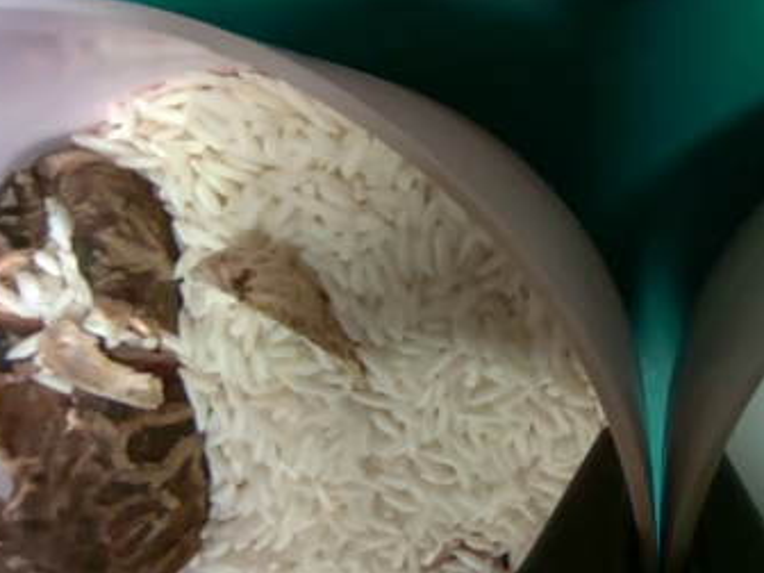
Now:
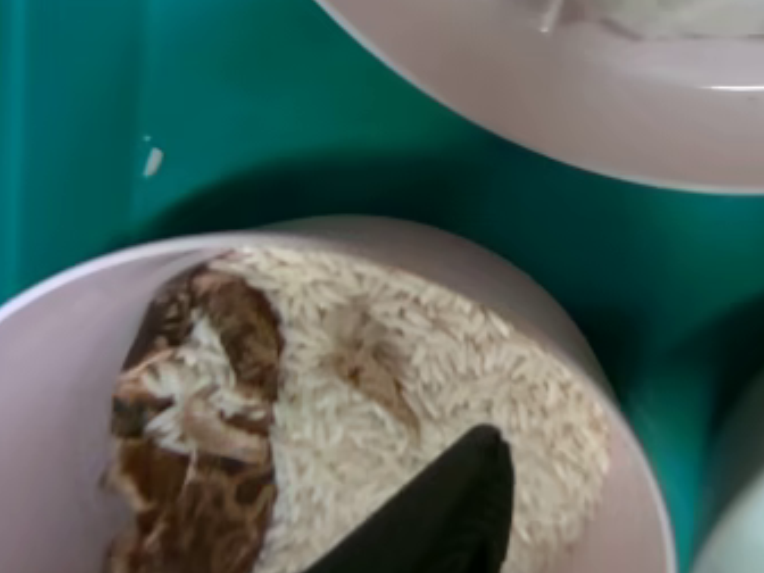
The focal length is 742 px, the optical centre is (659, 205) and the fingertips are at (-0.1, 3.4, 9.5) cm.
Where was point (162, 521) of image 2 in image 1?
[29, 482]
